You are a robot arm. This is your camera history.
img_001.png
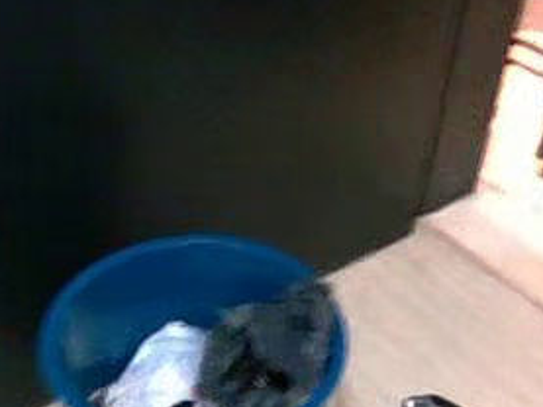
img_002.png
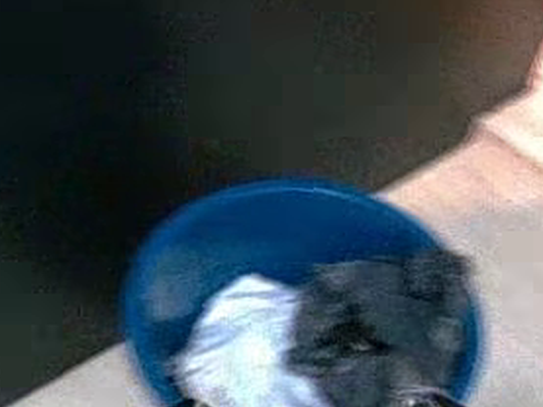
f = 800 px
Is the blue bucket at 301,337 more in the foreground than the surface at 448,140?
yep
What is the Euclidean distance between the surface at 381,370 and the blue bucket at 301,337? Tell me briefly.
My estimate is 3.3in.
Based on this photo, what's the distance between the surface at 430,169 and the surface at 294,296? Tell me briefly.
My estimate is 17.9in.
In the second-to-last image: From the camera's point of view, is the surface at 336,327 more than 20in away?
yep
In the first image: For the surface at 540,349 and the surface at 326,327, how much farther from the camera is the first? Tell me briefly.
The gap is 13.6in.
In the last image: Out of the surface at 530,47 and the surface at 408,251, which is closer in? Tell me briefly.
The surface at 408,251 sits closer.
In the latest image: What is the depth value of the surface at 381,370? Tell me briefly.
28.7in.
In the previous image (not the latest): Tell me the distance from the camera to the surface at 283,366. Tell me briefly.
Looks like 32.3in.
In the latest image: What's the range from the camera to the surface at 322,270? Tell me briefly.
29.8in, roughly.
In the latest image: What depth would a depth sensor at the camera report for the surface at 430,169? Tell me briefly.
Its depth is about 46.1in.
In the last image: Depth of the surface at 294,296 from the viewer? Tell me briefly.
Depth: 31.1in.
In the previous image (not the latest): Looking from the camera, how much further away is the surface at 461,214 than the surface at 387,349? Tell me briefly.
The gap is 9.9in.
